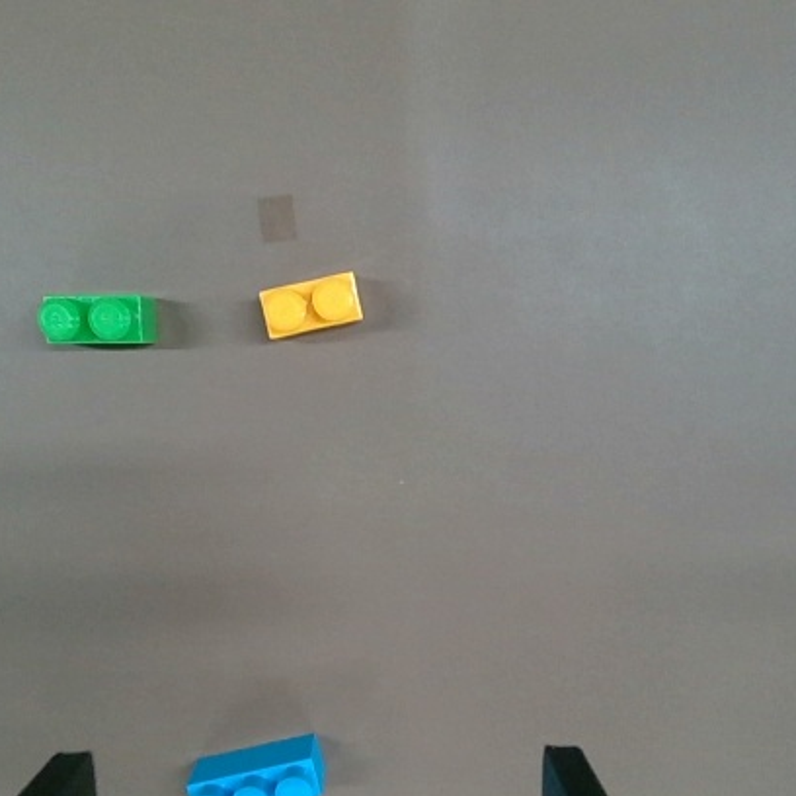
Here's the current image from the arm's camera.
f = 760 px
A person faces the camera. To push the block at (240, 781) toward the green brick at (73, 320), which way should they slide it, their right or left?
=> right
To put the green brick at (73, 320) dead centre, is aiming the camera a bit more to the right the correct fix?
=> no
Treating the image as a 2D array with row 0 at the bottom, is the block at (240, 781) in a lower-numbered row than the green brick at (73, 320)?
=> yes
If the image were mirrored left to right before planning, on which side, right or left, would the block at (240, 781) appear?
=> right
